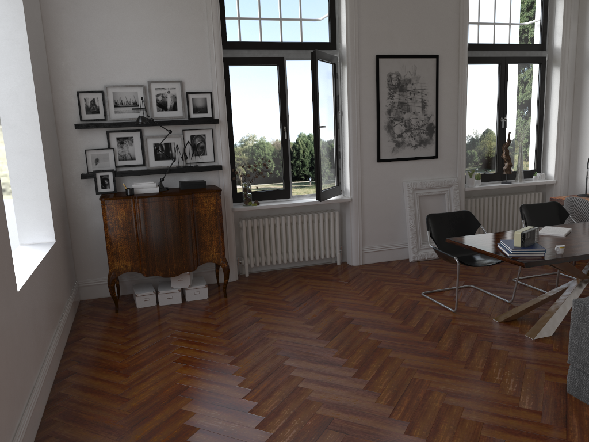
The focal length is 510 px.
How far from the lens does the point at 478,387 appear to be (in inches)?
137

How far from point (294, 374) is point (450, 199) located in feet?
13.4

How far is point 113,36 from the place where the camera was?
544 cm

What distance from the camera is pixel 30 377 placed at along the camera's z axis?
3221 millimetres

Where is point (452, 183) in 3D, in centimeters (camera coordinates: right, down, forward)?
(215, -66, 691)

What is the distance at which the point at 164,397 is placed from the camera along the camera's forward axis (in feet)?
11.6

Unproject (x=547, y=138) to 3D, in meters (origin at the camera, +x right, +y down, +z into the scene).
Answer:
(3.76, -1.38, 7.57)

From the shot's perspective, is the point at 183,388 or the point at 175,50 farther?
the point at 175,50

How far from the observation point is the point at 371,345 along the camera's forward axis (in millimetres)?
4241

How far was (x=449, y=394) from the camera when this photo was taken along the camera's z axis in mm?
3416

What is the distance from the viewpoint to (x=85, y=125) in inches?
210

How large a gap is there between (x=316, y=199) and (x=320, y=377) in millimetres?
2810

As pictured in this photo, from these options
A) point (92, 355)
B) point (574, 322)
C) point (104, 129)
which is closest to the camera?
point (574, 322)

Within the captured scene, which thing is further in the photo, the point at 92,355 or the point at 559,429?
the point at 92,355

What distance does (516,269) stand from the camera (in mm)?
6234

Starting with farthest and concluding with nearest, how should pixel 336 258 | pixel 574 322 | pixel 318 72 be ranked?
1. pixel 336 258
2. pixel 318 72
3. pixel 574 322

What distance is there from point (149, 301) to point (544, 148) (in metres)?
6.07

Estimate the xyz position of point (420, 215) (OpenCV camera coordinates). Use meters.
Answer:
(1.71, -0.23, 6.93)

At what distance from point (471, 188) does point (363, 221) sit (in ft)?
5.44

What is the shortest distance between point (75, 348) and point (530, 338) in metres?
3.88

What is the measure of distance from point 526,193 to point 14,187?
6.67 meters

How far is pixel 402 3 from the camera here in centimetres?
633

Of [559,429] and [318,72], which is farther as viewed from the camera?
[318,72]
